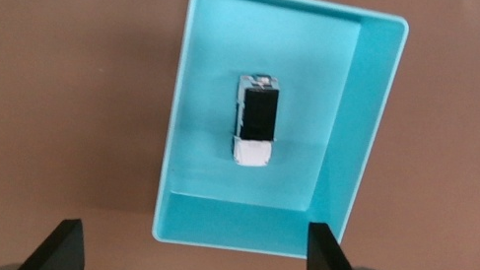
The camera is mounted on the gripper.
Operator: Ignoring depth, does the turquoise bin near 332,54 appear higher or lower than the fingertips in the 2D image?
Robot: Higher
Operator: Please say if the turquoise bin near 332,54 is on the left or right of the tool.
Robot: Right
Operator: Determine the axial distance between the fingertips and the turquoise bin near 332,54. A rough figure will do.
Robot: 14 inches
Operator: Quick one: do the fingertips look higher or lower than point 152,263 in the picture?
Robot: Higher
